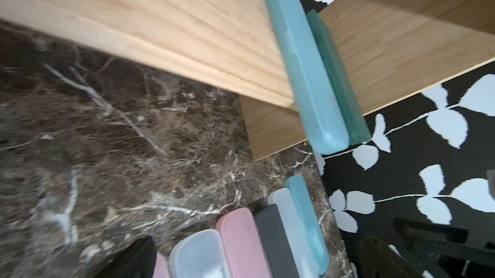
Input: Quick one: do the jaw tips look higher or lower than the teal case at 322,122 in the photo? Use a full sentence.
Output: In the photo, the jaw tips appear lower than the teal case at 322,122.
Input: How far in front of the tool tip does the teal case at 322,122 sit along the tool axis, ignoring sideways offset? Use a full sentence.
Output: To be level with the teal case at 322,122, the gripper must still advance 107 mm.
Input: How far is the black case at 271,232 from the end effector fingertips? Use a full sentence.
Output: The distance from the fingertips to the black case at 271,232 is 323 mm.
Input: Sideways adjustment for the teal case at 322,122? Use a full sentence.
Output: Taken left-right from the claw, the teal case at 322,122 is located 55 mm to the right.
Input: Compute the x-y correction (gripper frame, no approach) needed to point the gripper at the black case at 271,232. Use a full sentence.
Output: To line the gripper up with the black case at 271,232 in its own frame, it should move 19 mm to the right and 249 mm down.
